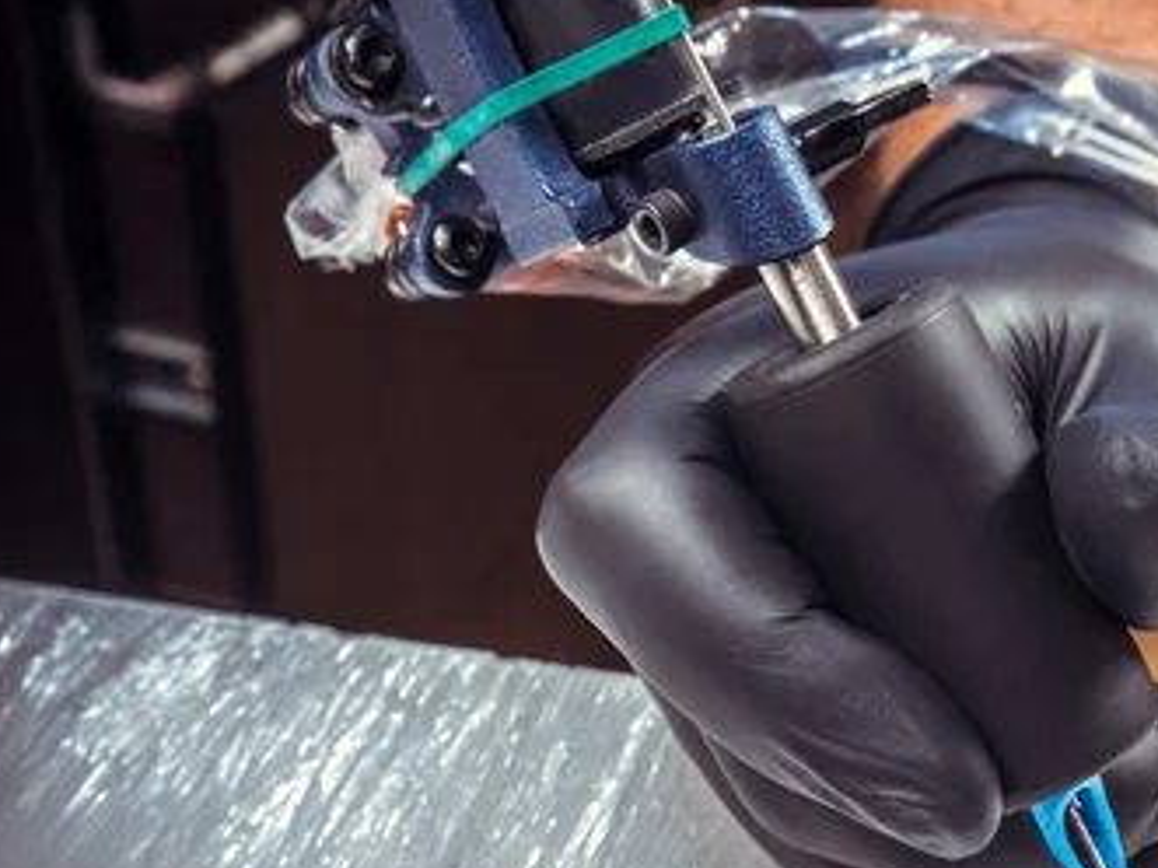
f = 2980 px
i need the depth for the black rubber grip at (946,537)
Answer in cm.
The black rubber grip at (946,537) has a depth from the camera of 41.2 cm.
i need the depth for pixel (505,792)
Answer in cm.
Pixel (505,792) has a depth from the camera of 50.5 cm.
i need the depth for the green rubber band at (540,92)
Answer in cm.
The green rubber band at (540,92) has a depth from the camera of 39.6 cm.
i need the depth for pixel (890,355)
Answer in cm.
Pixel (890,355) has a depth from the camera of 39.9 cm.
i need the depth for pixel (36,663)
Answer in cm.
Pixel (36,663) has a depth from the camera of 53.0 cm.
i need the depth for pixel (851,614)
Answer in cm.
Pixel (851,614) has a depth from the camera of 42.9 cm.
